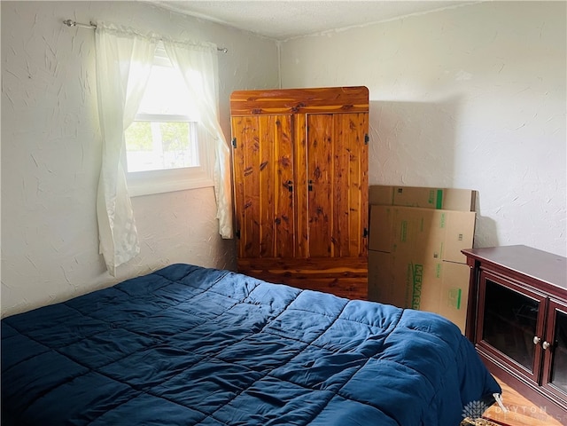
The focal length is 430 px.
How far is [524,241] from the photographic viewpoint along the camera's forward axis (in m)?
2.69

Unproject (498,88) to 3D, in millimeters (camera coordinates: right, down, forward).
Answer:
(1349, -782, 2686)

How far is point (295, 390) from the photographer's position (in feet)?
4.67

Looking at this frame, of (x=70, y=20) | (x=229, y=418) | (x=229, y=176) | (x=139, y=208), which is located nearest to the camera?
(x=229, y=418)

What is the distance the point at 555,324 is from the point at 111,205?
2.39 meters

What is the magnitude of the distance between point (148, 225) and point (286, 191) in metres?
0.93

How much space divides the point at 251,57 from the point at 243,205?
3.99 feet

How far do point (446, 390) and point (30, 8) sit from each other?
2.49 m

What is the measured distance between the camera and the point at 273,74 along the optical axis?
11.8 feet

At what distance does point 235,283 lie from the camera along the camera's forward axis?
2.46 meters

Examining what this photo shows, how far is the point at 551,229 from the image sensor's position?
2.57 meters

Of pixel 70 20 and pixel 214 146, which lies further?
pixel 214 146

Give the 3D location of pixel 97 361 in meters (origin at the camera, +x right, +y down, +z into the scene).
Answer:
(-0.71, 0.56, 1.63)

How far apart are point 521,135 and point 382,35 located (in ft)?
3.94

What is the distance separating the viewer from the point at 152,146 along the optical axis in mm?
2752

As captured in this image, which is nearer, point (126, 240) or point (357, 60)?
point (126, 240)

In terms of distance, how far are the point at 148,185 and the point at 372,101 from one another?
5.72ft

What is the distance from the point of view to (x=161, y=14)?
266cm

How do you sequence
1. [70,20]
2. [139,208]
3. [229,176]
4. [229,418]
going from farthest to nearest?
1. [229,176]
2. [139,208]
3. [70,20]
4. [229,418]

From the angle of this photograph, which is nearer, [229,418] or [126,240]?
[229,418]

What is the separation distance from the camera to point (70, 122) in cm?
224

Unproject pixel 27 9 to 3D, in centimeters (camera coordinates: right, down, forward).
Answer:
(-122, -97, 203)

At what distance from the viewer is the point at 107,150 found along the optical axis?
2.36m
